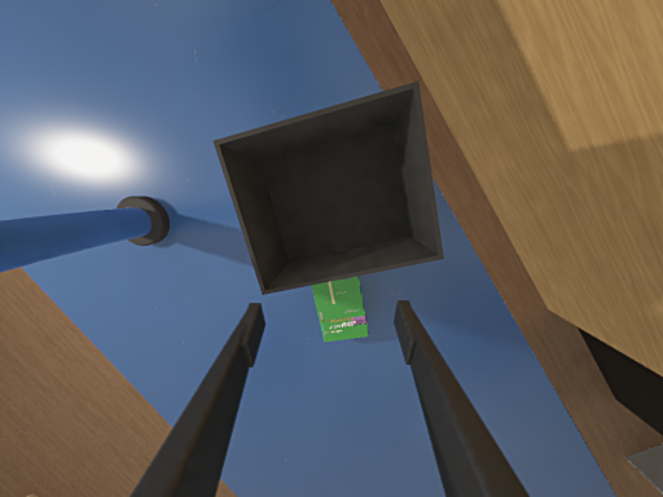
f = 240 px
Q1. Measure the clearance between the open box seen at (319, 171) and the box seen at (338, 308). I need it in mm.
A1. 16

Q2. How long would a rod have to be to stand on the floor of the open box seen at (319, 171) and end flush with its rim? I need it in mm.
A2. 128

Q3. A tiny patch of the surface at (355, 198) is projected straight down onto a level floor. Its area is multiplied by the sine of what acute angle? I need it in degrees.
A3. 90

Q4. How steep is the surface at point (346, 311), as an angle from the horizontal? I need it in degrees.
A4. 0

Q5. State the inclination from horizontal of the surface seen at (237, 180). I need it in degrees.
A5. 89

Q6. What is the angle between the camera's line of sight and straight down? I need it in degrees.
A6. 14

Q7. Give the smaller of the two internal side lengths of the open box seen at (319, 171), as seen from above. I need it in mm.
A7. 184

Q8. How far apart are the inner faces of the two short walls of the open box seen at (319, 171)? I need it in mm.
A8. 222

